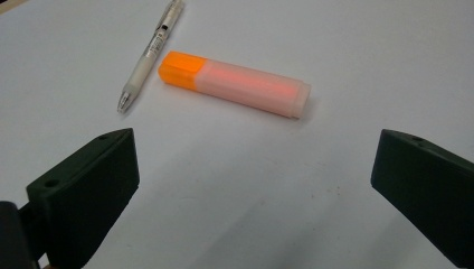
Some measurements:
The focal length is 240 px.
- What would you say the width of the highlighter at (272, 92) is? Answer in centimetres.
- roughly 2.5 centimetres
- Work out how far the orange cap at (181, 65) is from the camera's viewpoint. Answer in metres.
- The camera is 0.184 metres from the orange cap at (181, 65).
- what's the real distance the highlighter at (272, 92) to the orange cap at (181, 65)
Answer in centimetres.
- Around 7.3 centimetres.
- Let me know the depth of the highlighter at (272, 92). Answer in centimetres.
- Somewhere near 16.3 centimetres.
